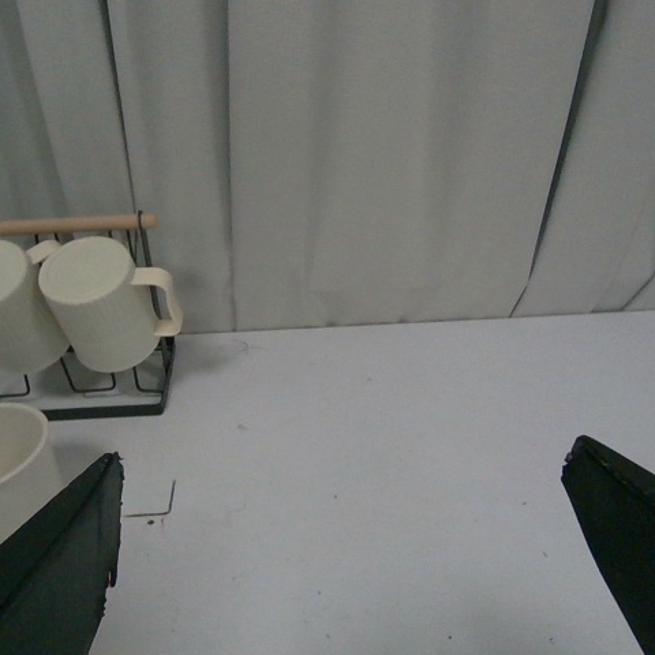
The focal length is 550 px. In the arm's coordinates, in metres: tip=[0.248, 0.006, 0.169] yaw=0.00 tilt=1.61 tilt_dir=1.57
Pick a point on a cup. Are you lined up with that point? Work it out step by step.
Cup: pixel (93, 287)
Spot straight below the gripper: below the image
Offset right in the image: about -0.157 m
Offset up in the image: about 0.311 m
Image right, in the arm's axes = (cos(yaw), sin(yaw)) = (cos(0.00), sin(0.00)) = (1.000, 0.000)
Image up, in the arm's axes = (-sin(yaw), cos(yaw)) = (0.000, 1.000)
Move = offset right * image right + offset up * image up = -0.157 * (1.000, 0.000) + 0.311 * (0.000, 1.000) = (-0.157, 0.311) m
New position = tip + move = (0.248, 0.006) + (-0.157, 0.311) = (0.091, 0.317) m
Distance to move = sqrt((-0.157)^2 + 0.311^2) = 0.348 m
Lined up (within 0.02 m)? 0.348 >= 0.02, so no
